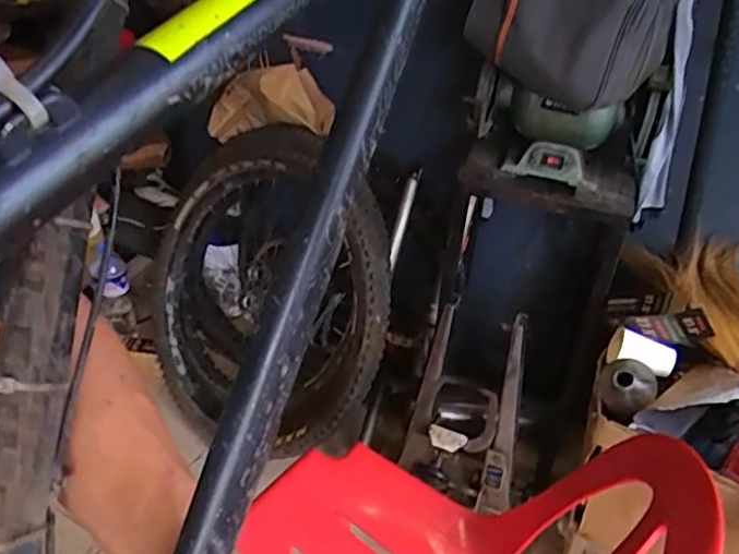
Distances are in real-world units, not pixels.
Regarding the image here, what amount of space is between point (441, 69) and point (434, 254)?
417mm

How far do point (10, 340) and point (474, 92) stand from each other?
884mm

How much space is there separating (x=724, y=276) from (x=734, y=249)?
0.079 m

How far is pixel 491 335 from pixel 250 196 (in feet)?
2.099

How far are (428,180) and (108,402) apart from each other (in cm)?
100.4

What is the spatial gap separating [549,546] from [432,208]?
2.287ft

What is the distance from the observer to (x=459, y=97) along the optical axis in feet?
3.465

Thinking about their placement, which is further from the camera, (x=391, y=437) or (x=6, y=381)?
(x=391, y=437)

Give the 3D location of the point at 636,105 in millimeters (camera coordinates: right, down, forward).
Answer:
(400, -257, 993)

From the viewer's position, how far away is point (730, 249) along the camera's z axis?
1183mm

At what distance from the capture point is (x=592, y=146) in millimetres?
1066

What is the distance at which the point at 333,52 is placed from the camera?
4.360 feet

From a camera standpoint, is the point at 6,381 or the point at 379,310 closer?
the point at 6,381

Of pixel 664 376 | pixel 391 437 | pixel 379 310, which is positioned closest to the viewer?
pixel 664 376

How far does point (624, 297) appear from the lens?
3.699 ft

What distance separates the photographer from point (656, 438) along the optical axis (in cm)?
65.3

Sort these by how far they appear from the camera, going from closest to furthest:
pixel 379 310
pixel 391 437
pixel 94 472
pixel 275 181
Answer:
pixel 94 472 → pixel 379 310 → pixel 275 181 → pixel 391 437

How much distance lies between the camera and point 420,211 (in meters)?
1.381

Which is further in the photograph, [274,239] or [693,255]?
[274,239]

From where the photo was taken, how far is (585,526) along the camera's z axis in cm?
107.6

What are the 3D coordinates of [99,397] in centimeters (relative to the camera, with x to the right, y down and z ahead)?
(-14.4, 6.4, 36.1)

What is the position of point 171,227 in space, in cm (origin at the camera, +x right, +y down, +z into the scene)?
(-46.1, -11.6, 157.6)

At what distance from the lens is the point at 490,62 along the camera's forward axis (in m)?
1.048
